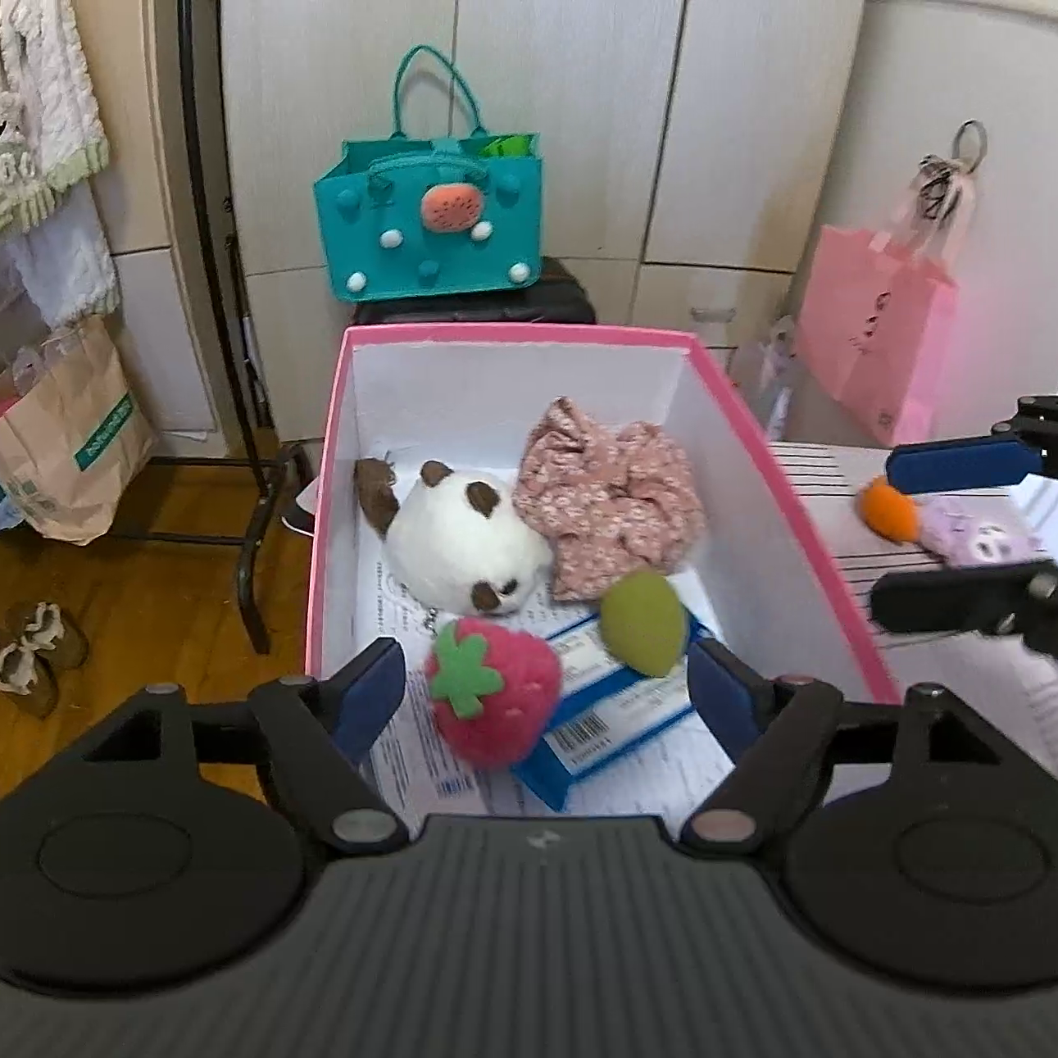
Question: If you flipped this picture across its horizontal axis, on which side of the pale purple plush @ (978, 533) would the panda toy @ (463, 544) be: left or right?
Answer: left

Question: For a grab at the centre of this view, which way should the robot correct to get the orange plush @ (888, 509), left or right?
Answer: right

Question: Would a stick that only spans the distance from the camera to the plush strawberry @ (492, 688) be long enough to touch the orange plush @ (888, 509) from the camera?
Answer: no

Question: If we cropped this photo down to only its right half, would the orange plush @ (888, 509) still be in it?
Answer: yes

